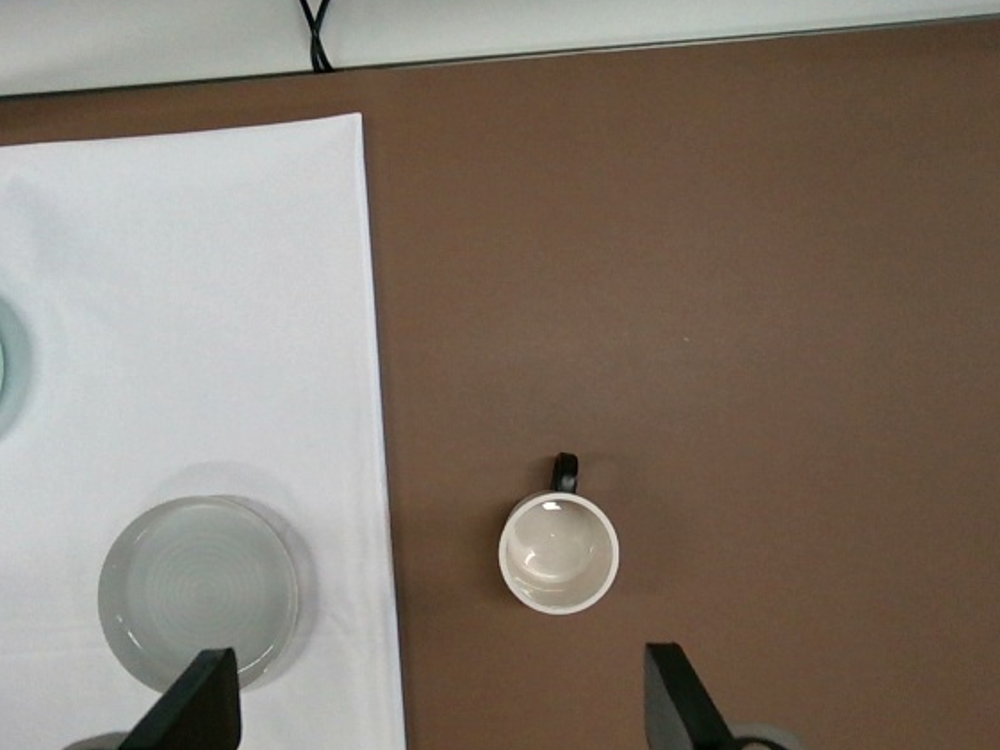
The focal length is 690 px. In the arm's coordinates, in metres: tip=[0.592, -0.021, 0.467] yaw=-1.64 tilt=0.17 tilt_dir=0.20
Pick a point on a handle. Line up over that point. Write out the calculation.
Handle: at (564, 480)
Going straight down, the gripper lands at: (495, 496)
Error right in the picture ≈ 0.060 m
Error up in the picture ≈ 0.016 m
Picture right, in the arm's axes = (cos(yaw), sin(yaw)) = (cos(-1.64), sin(-1.64)) = (-0.069, -0.998)
Picture up, in the arm's axes = (-sin(yaw), cos(yaw)) = (0.998, -0.069)
Move = error right · picture right + error up · picture up = 0.060 · (-0.069, -0.998) + 0.016 · (0.998, -0.069) = (0.012, -0.061) m
New position = tip + move = (0.592, -0.021) + (0.012, -0.061) = (0.604, -0.082) m
Distance to move = √(0.012² + (-0.061)²) = 0.062 m
Lined up before the move (within 0.02 m)? 0.062 ≥ 0.02, so no
